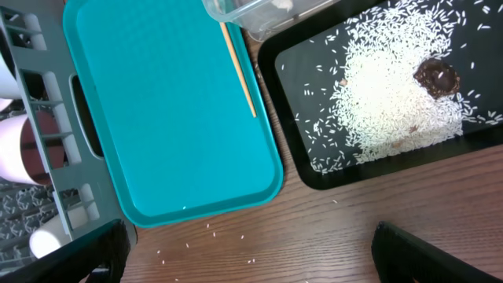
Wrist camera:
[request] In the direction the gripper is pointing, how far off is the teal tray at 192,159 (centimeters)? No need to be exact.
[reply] Approx. 27 centimeters.
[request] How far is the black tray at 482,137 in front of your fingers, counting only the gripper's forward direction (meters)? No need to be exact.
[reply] 0.16 meters forward.
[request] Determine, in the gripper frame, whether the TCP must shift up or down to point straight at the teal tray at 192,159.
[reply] Go down.
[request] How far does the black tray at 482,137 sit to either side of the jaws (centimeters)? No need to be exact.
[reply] About 24 centimeters right, I think.
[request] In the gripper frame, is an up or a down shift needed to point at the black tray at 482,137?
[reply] It's down.
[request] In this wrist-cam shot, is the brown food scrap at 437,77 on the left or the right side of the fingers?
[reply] Looks like right.
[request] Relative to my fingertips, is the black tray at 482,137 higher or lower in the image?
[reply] In the image, the black tray at 482,137 appears higher than the fingertips.
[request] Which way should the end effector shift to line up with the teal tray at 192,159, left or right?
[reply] I'd say left.
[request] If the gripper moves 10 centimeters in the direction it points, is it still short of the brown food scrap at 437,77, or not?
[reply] Yes
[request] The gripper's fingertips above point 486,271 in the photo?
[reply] Yes.
